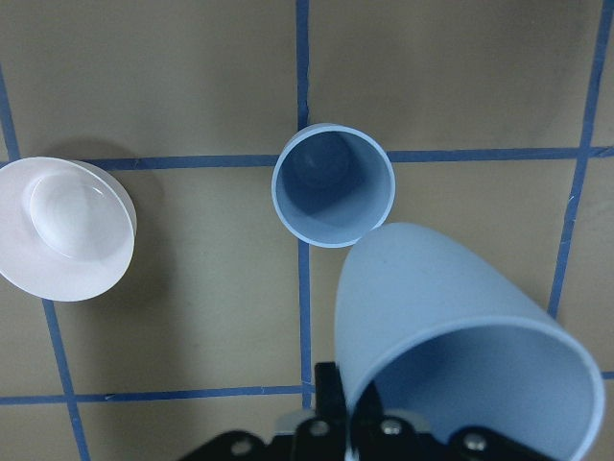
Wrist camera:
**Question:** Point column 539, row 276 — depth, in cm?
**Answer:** roughly 42.5 cm

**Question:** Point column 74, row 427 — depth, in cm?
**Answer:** roughly 46.3 cm

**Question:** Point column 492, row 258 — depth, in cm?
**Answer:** roughly 41.6 cm

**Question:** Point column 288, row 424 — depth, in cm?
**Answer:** roughly 12.1 cm

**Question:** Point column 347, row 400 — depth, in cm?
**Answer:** roughly 13.0 cm

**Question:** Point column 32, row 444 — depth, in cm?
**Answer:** roughly 47.0 cm

